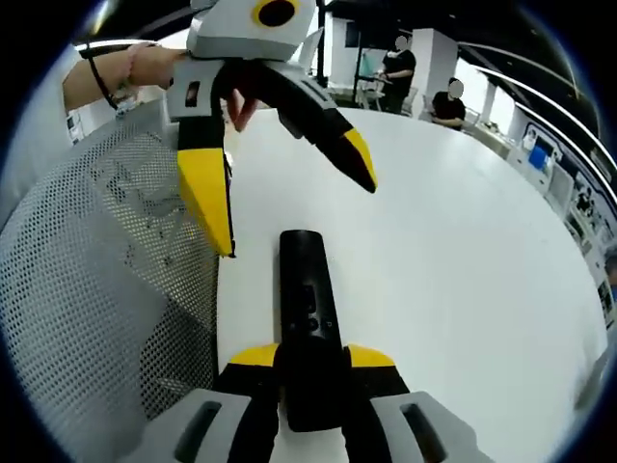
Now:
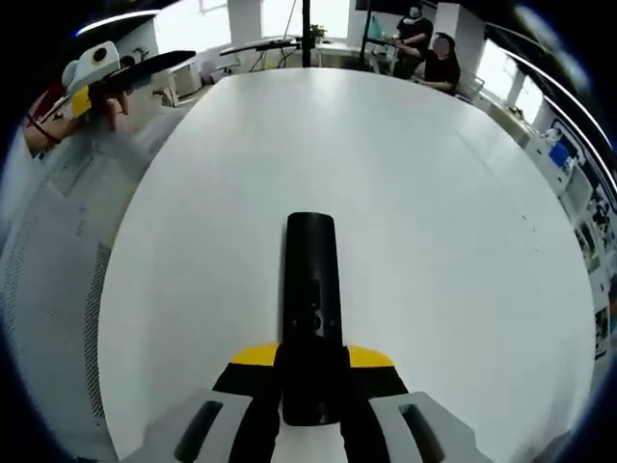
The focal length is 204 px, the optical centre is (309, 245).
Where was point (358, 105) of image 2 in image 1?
[405, 145]
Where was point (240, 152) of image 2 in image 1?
[351, 181]
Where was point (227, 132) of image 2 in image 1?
[317, 161]
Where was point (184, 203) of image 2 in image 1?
[326, 222]
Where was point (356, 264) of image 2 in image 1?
[478, 261]
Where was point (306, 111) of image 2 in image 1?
[374, 149]
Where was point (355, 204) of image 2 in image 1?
[457, 224]
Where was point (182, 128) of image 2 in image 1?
[250, 152]
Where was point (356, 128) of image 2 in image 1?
[420, 166]
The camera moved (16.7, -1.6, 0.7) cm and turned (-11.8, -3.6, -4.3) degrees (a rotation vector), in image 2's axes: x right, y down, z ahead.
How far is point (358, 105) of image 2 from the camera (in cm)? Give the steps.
In image 1: (405, 145)
Lens distortion: too large to triangulate
Depth by eye ≈ 31.1 cm
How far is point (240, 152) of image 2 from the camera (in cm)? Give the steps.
In image 1: (351, 181)
Lens distortion: too large to triangulate
Depth by eye ≈ 22.5 cm
